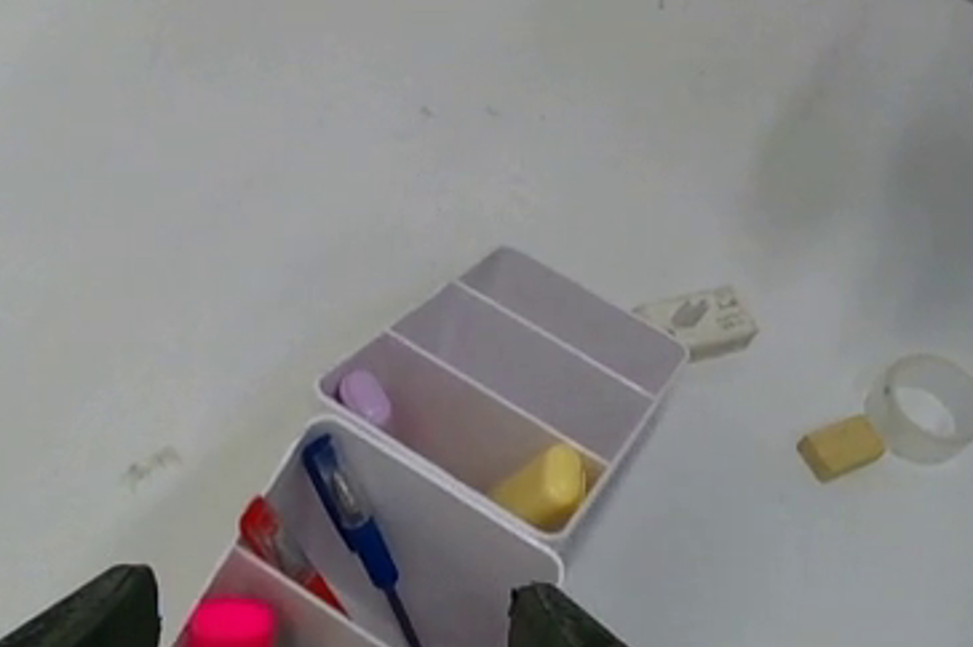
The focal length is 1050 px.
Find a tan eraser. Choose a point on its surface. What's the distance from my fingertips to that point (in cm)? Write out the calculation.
Where the fingertips would meet: at (326, 597), depth ≈ 14.9 cm
Tan eraser: at (846, 445), depth ≈ 48.7 cm
Ahead = object depth - fingertip depth = 48.7 - 14.9 = 33.8 cm
Right of the fingertips ≈ 22.8 cm
Down from the fingertips ≈ -3.3 cm
Distance = √(ahead² + right² + down²) = √(33.8² + 22.8² + (-3.3)²) = 40.9 cm
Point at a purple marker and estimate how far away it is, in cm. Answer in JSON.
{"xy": [359, 391], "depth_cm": 35.8}
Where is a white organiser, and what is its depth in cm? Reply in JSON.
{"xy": [514, 362], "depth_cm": 42.0}
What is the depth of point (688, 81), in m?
0.607
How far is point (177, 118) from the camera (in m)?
0.573
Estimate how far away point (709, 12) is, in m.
0.636
